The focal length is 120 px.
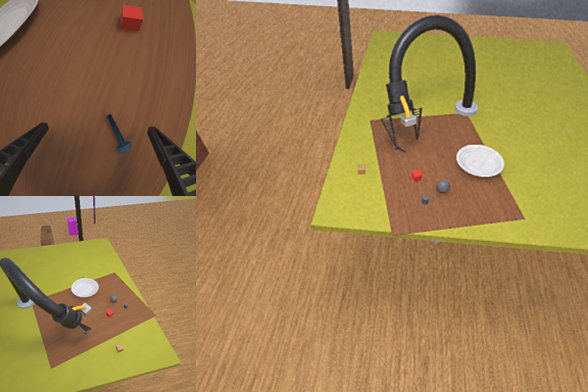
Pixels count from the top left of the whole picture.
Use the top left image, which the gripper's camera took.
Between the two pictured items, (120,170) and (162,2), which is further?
(162,2)

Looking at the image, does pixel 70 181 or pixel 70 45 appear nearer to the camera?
pixel 70 181

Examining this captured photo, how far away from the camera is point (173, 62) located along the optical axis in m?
0.124

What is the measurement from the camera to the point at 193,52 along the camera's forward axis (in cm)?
12.4

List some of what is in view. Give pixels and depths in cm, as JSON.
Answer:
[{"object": "bolt", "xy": [123, 144], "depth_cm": 10.6}, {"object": "block", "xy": [131, 18], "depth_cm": 11.1}, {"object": "plate", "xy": [5, 24], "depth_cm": 15.4}]

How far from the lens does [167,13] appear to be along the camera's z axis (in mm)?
137

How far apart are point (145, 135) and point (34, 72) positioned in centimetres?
15.5

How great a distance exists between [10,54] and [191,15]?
0.338 meters

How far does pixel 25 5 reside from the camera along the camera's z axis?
0.505 ft

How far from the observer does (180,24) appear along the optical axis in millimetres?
133

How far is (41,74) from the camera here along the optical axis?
0.133m

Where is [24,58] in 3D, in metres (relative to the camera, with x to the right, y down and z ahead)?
(-0.106, -0.056, 0.139)

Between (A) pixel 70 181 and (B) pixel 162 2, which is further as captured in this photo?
(B) pixel 162 2

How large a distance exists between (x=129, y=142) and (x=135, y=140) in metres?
0.014

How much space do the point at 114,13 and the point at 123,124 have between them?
0.501ft

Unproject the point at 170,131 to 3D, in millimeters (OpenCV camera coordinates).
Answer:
(83, 39, 113)

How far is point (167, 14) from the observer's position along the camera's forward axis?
0.137 m

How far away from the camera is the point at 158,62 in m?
0.125
